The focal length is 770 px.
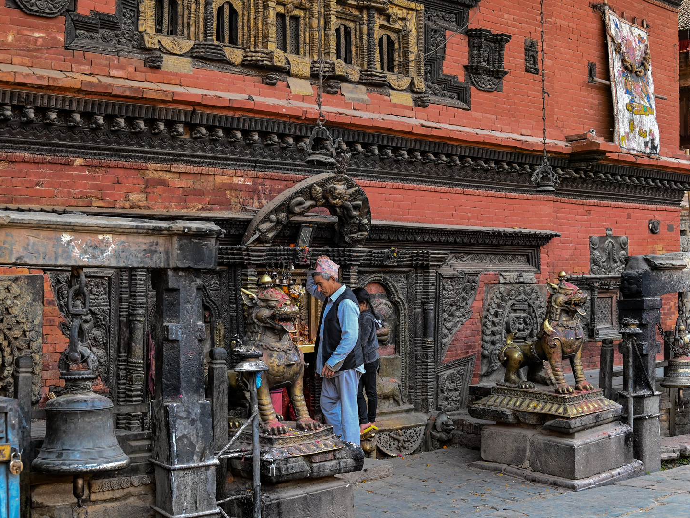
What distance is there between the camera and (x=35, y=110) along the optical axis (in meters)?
7.07

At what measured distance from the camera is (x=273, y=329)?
20.0ft

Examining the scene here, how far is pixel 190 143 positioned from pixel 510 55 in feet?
18.0

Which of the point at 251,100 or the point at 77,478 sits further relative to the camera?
the point at 251,100

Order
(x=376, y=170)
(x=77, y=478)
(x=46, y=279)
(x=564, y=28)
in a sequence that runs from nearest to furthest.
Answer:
1. (x=77, y=478)
2. (x=46, y=279)
3. (x=376, y=170)
4. (x=564, y=28)

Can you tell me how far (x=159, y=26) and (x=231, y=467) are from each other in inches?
194

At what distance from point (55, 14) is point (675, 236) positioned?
1122 centimetres

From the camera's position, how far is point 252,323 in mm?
6125

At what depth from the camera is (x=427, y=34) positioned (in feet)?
34.4

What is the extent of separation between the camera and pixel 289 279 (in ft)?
24.0

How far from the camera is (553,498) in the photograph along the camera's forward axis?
23.2ft

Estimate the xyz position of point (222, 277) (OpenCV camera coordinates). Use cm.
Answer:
(-127, 19, 795)

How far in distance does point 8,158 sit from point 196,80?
7.06 feet

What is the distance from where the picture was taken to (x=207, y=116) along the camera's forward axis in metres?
7.98

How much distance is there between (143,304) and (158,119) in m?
1.85

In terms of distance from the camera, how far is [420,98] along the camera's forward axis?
10.2 meters

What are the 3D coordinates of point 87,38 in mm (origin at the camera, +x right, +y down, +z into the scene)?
(-2539, -2175, 7636)

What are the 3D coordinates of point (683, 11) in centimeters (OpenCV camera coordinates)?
(911, -666, 2056)

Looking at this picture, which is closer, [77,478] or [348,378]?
[77,478]

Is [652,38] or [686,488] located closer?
[686,488]

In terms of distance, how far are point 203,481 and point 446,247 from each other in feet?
19.3

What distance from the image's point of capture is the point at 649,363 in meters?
8.49

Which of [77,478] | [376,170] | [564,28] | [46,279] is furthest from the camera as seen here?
[564,28]
